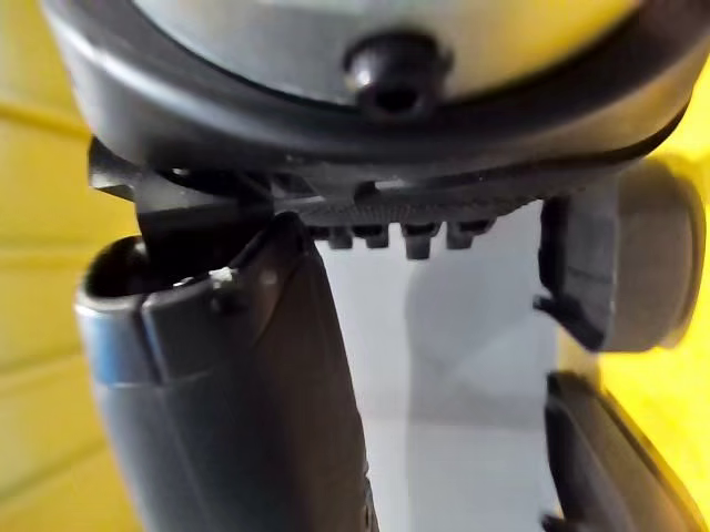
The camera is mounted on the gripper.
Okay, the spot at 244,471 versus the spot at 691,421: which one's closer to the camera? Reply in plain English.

Closer: the spot at 244,471

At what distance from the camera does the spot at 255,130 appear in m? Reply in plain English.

Approximately 0.054 m.

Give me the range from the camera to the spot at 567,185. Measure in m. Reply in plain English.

Around 0.069 m.

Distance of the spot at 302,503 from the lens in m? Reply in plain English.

I'd say 0.074 m.

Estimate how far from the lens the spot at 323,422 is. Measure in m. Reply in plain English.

I'd estimate 0.081 m.

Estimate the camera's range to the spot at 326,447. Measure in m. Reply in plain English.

0.081 m.

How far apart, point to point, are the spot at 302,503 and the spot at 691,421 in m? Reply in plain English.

Roughly 0.187 m in a straight line.

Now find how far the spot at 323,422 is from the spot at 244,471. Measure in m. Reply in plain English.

About 0.021 m, straight-line.

